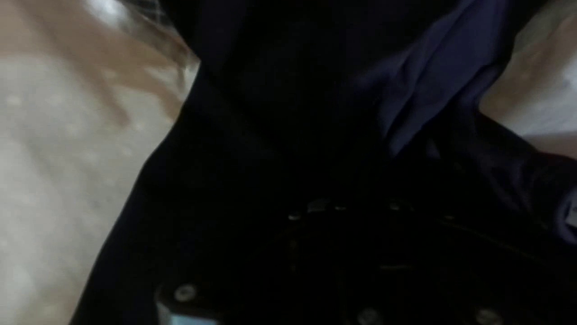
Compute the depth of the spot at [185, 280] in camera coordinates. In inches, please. 3.5
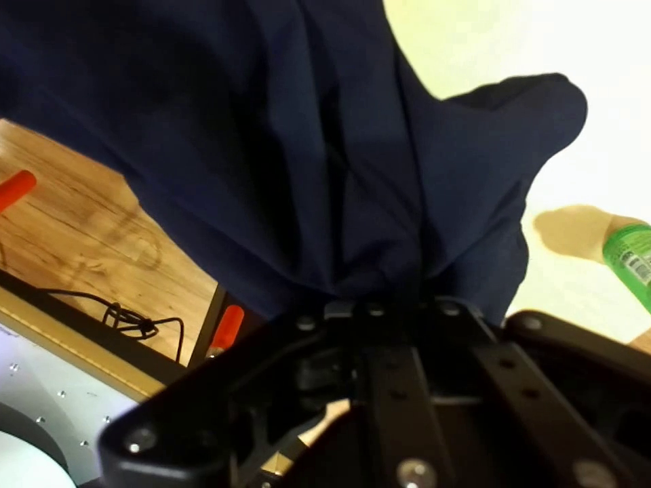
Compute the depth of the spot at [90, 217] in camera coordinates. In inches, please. 45.0
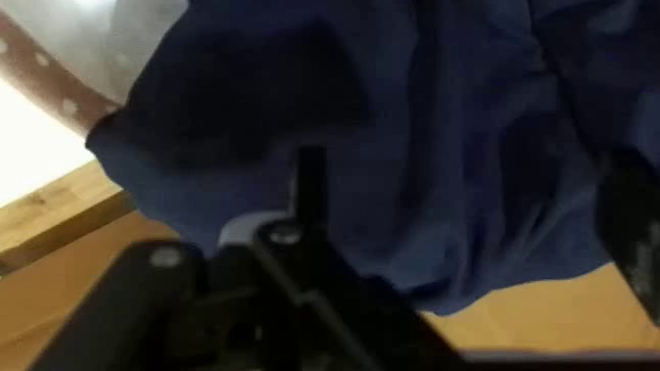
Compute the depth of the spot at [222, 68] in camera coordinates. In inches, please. 8.9
